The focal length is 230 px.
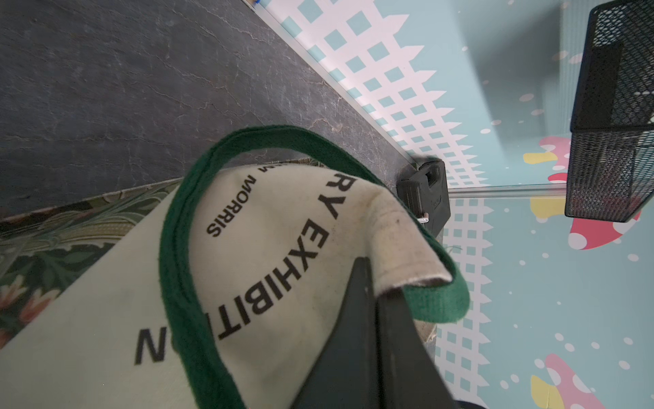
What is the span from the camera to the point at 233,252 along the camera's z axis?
0.12 m

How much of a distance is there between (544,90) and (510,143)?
16.0cm

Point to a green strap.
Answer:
[181, 227]

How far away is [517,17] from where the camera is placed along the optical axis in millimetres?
294

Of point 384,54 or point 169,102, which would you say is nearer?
point 169,102

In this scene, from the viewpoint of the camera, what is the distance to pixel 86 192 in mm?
203

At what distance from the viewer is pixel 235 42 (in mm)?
341

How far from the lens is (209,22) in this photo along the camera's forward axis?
12.41 inches

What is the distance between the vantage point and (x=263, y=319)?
10.9 centimetres

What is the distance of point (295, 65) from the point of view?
1.415 ft

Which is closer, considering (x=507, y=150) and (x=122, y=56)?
(x=122, y=56)

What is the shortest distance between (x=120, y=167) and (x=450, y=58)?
45.5cm

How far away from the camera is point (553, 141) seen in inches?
19.42

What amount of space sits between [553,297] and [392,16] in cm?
80.1

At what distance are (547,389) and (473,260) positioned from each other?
1.133 feet

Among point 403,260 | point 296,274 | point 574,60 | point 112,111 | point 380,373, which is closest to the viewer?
point 380,373

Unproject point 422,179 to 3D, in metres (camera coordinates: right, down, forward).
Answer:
(0.241, -0.050, 0.584)

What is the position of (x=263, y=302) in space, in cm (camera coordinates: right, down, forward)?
(-3.1, 4.6, 11.1)
